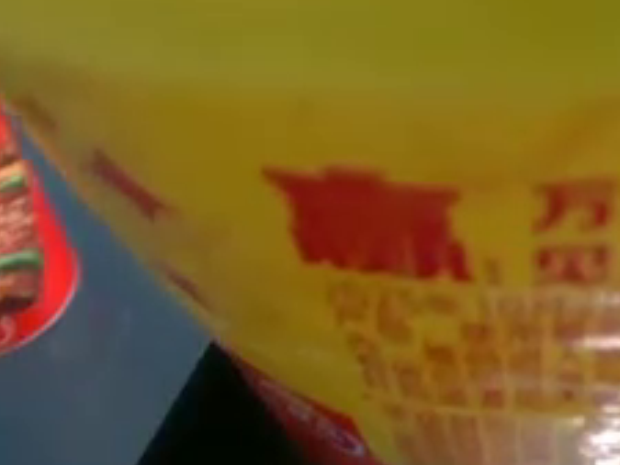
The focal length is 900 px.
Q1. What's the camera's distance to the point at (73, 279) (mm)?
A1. About 357 mm.

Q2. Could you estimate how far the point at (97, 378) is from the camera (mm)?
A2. About 353 mm.

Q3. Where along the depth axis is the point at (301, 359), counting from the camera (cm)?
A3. About 5.8 cm.

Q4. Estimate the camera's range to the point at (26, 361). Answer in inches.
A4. About 14.2 in.

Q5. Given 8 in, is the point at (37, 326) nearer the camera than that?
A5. No.

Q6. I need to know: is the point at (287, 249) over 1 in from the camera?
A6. Yes.

